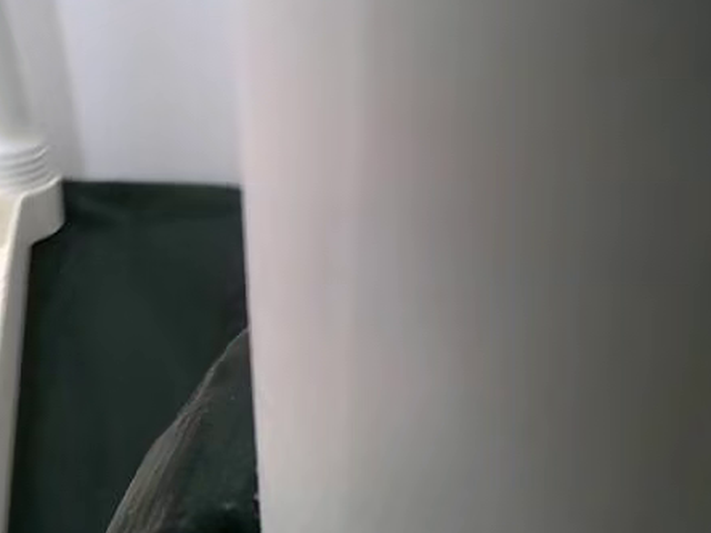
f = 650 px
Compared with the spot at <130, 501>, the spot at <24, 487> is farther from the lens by 21.6 centimetres.
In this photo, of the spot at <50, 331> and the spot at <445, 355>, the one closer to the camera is the spot at <445, 355>.
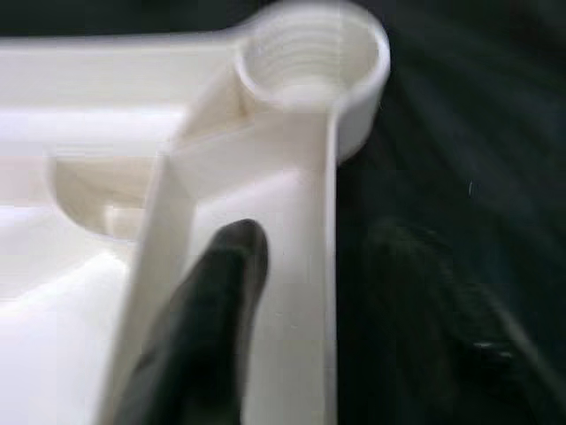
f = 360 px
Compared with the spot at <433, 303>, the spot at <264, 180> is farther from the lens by 9.8 centimetres.
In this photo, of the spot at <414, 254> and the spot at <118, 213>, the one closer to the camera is the spot at <414, 254>.
